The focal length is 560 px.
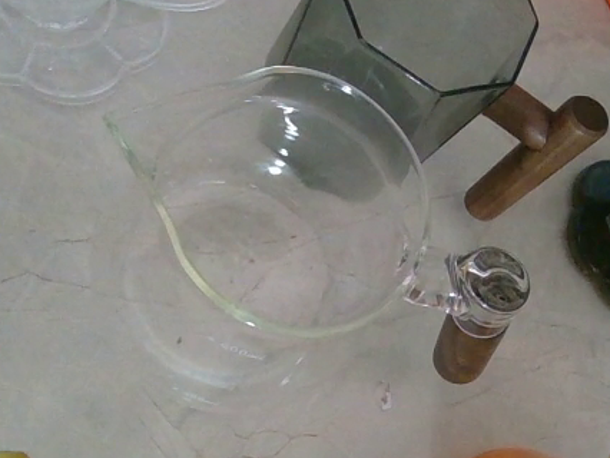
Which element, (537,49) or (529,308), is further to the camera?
(537,49)

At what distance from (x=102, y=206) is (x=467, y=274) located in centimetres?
15.6

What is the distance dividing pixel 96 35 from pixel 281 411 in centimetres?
18.8

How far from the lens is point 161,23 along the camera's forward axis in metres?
0.275

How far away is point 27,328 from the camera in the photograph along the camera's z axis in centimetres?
21.8

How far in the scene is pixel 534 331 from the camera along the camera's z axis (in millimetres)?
289

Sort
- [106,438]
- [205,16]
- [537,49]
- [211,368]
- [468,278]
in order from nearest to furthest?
[468,278] < [106,438] < [211,368] < [205,16] < [537,49]

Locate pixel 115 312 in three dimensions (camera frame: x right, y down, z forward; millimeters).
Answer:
(-78, 35, 230)

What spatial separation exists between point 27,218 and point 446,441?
20.9cm

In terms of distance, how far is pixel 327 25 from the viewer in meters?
0.202

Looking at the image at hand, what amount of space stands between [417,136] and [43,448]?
0.186 m

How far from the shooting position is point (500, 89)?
0.673 feet

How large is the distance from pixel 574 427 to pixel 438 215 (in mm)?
130

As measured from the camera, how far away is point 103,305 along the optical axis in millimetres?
229

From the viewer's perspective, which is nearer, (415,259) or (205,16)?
(415,259)

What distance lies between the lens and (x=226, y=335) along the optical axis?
24.1 cm

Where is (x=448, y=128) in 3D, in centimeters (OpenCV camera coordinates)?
(5.7, -3.9, 22.3)

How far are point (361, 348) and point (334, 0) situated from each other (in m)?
0.147

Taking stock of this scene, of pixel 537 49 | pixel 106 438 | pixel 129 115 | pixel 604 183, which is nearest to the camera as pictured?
pixel 106 438

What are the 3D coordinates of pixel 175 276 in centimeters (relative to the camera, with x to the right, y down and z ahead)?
(-5.5, 2.1, 24.2)

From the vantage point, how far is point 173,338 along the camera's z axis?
0.234 m

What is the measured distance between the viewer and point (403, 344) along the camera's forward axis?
264 millimetres

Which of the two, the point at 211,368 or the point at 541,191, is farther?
the point at 541,191
